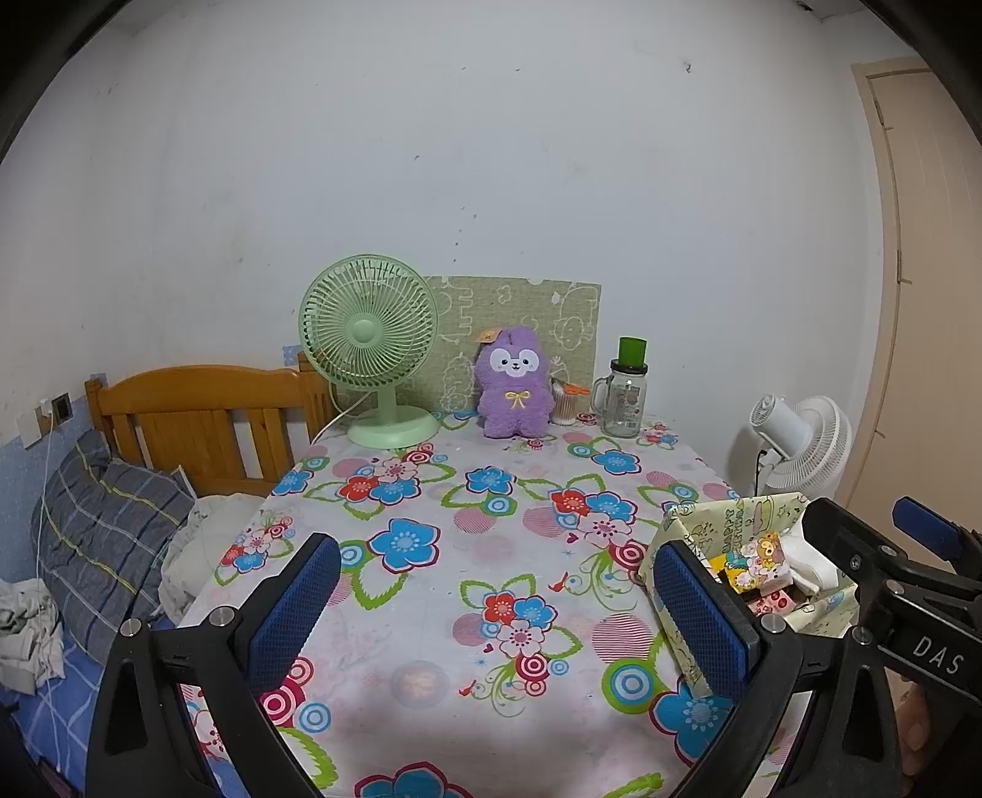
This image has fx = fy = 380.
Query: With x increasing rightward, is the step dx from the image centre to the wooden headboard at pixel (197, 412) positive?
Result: no
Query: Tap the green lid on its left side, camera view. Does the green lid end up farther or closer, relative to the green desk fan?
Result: farther
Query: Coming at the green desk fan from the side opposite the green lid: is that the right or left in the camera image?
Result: left
